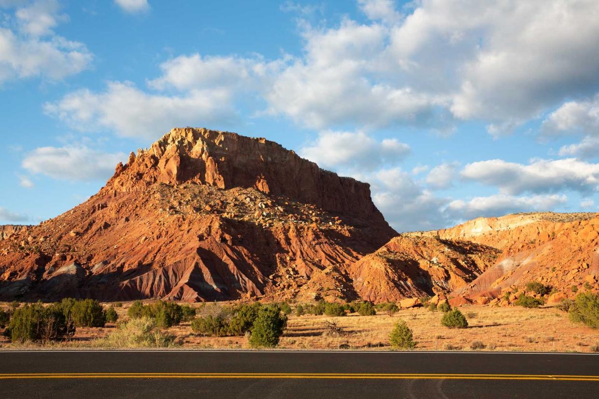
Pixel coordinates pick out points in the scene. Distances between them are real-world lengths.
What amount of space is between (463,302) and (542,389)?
40.7m

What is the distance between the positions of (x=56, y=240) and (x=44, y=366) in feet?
242

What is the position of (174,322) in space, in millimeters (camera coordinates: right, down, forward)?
(-9539, 9392, 35312)

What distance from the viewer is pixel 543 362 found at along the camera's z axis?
42.1ft

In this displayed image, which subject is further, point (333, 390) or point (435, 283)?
point (435, 283)

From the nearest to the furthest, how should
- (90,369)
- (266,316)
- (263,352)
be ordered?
(90,369), (263,352), (266,316)

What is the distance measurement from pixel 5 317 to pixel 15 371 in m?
24.3

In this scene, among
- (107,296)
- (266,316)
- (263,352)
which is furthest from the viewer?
(107,296)

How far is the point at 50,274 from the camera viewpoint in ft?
222

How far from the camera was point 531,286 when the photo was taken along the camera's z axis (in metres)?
42.2

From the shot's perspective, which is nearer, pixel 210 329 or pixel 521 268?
pixel 210 329

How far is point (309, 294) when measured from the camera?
62.4 metres

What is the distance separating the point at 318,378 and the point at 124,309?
46458mm

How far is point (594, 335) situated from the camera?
24484 millimetres

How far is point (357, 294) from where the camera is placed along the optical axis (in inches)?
2502

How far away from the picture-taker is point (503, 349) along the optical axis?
18625mm

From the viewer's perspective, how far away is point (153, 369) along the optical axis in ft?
36.6

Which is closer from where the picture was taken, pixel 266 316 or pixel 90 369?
pixel 90 369

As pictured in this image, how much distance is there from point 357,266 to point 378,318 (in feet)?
99.8

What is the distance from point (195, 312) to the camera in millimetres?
40406

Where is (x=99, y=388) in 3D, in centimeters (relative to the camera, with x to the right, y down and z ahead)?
(-396, 375, 917)

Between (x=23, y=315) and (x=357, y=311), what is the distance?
3258 centimetres

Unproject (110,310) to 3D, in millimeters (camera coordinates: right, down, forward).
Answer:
(-15603, 9163, 38188)
